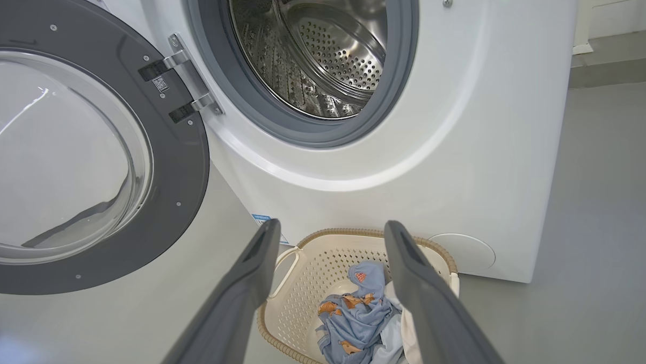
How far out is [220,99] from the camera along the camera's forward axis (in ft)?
1.501

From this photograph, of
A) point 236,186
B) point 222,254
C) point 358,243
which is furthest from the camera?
point 222,254

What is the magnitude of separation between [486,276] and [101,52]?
2.208ft

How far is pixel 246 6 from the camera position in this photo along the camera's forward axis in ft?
1.531

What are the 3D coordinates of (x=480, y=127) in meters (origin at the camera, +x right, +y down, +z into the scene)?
(0.168, -0.058, 0.282)

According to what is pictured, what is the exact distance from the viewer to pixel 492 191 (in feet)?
1.072

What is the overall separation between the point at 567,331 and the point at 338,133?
0.439 metres

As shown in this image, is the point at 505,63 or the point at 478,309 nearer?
the point at 505,63

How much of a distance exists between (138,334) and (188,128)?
55.4cm

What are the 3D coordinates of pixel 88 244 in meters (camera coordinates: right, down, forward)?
(-0.385, 0.103, 0.421)

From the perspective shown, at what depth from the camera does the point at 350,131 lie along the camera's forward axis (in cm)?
38.7

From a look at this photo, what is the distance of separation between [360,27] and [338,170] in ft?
1.169

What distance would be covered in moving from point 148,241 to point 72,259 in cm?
11.1

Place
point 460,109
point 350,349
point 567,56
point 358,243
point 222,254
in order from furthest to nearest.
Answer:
point 222,254 → point 358,243 → point 350,349 → point 460,109 → point 567,56

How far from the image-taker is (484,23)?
0.228 meters

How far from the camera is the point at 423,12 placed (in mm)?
251

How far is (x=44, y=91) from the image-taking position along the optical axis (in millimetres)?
331

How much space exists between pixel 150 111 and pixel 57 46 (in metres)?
0.129

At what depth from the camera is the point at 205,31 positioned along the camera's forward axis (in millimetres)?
381

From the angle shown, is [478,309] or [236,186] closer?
[478,309]

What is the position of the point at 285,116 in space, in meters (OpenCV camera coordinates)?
(-0.065, -0.112, 0.453)

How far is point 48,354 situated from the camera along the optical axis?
0.680m

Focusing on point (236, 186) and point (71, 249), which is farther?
point (236, 186)
